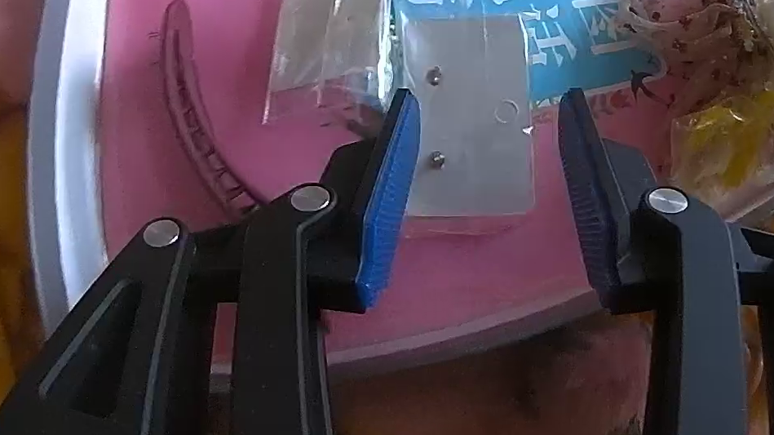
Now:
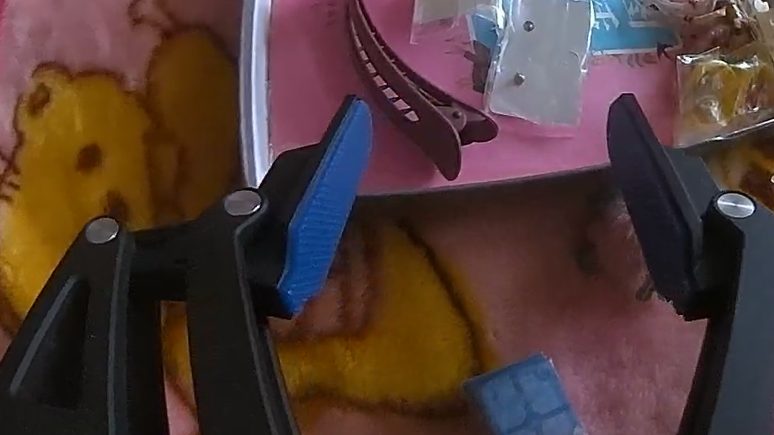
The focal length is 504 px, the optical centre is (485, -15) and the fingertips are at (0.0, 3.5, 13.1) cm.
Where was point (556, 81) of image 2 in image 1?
[485, 150]
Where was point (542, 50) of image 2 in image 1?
[460, 106]
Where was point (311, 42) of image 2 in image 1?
[148, 119]
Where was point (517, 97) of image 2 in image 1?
[432, 186]
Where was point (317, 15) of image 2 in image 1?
[155, 79]
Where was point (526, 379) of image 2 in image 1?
out of view
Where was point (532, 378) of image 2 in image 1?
out of view
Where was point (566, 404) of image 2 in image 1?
out of view
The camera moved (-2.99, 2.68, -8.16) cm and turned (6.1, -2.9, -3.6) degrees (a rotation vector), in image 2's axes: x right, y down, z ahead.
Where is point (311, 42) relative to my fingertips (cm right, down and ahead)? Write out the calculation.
In image 1: (148, 119)
Lens distortion: too large to triangulate
Depth by eye ~ 21.7 cm
Right of the camera ~ -7.9 cm
Down from the camera ~ 2.5 cm
From the fingertips = (right, down, depth) - fingertips = (-7.9, 2.5, 21.7) - (0.0, 3.5, 13.1) = (-7.9, -1.0, 8.6) cm
Would closing now pinch that exact spot? no
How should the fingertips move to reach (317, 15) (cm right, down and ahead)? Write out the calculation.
In image 1: (155, 79)
Lens distortion: too large to triangulate
Depth by eye ~ 22.6 cm
Right of the camera ~ -7.9 cm
Down from the camera ~ 1.4 cm
From the fingertips = (right, down, depth) - fingertips = (-7.9, 1.4, 22.6) - (0.0, 3.5, 13.1) = (-7.9, -2.1, 9.5) cm
Would closing now pinch that exact spot? no
